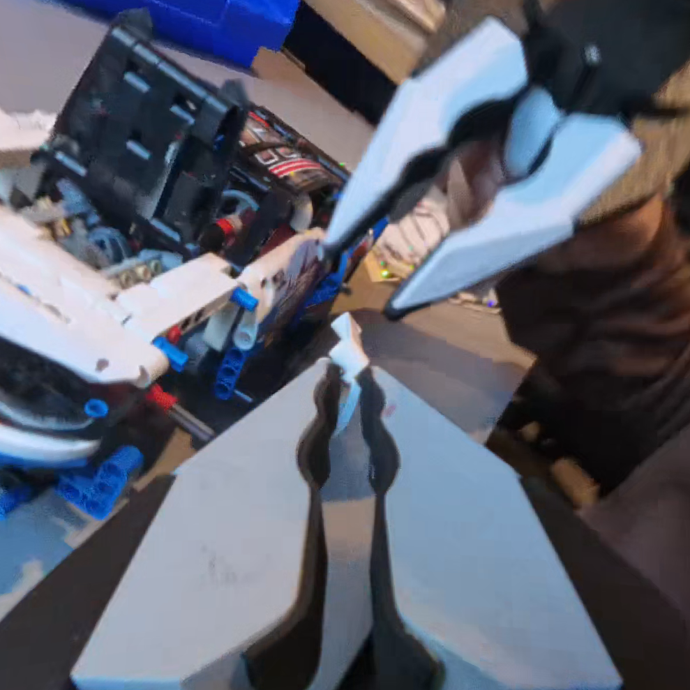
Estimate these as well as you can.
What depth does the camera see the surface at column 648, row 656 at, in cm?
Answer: 6.2 cm
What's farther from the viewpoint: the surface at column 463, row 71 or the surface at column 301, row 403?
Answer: the surface at column 463, row 71
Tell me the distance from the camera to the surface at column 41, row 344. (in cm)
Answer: 12.5 cm
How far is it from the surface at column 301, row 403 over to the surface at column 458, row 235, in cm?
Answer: 8.9 cm
